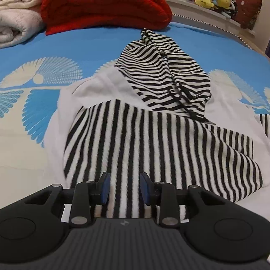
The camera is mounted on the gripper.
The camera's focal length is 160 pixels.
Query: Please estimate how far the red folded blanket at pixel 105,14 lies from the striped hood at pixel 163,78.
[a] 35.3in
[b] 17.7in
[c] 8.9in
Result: [b] 17.7in
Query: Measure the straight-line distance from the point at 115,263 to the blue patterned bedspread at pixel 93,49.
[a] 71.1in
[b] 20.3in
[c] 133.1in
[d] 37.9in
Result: [b] 20.3in
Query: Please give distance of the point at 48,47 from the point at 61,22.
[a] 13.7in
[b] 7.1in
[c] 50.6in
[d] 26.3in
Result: [b] 7.1in
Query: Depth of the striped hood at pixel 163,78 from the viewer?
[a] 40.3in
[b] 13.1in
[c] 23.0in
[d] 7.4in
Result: [b] 13.1in
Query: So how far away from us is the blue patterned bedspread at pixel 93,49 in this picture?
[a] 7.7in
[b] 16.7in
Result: [b] 16.7in
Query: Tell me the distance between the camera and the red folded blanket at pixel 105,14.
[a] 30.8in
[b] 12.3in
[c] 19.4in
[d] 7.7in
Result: [c] 19.4in
